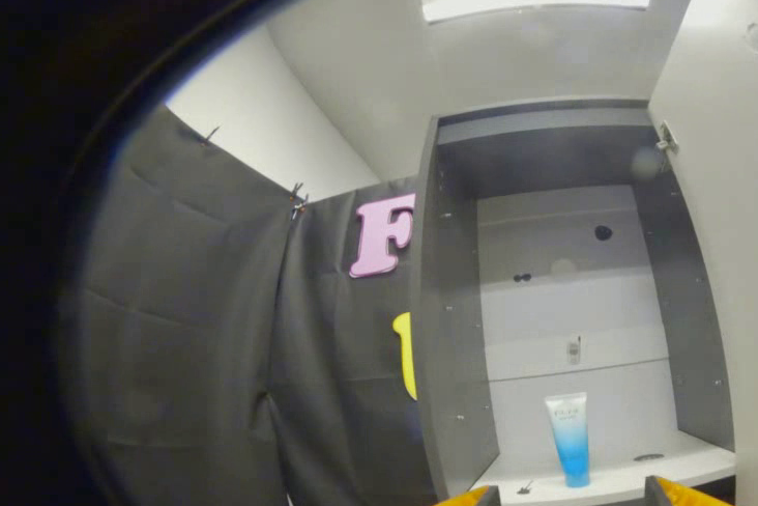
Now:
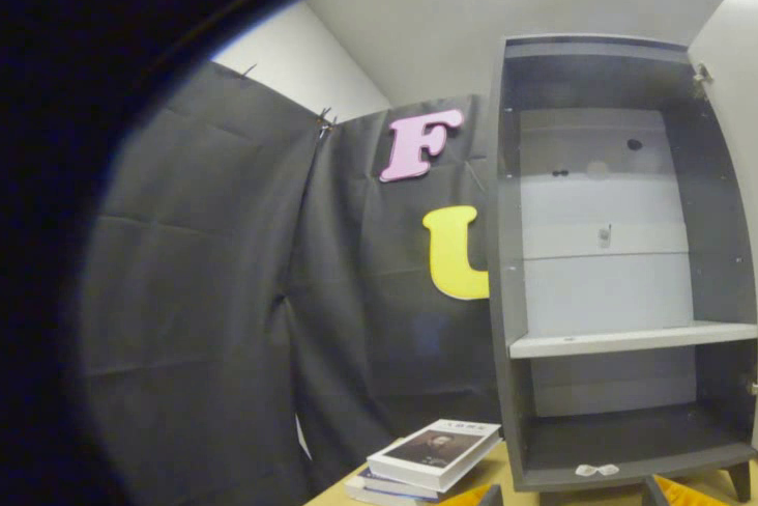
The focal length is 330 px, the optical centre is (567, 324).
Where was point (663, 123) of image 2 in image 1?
[634, 202]
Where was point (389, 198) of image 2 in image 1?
[359, 297]
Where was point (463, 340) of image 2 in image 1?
hidden
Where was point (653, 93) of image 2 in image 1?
[616, 169]
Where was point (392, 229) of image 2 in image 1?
[364, 332]
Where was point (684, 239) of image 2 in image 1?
[662, 338]
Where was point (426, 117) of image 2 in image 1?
[392, 201]
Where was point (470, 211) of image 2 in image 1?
hidden
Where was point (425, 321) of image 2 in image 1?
[401, 429]
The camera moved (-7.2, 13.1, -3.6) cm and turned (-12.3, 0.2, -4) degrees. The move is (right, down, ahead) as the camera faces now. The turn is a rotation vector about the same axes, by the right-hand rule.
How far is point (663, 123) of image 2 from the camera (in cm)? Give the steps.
Match in image 1: (634, 202)
Lens distortion: too large to triangulate
Depth: about 71.5 cm
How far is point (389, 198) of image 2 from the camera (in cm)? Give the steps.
Match in image 1: (359, 297)
Lens distortion: too large to triangulate
Depth: about 92.3 cm
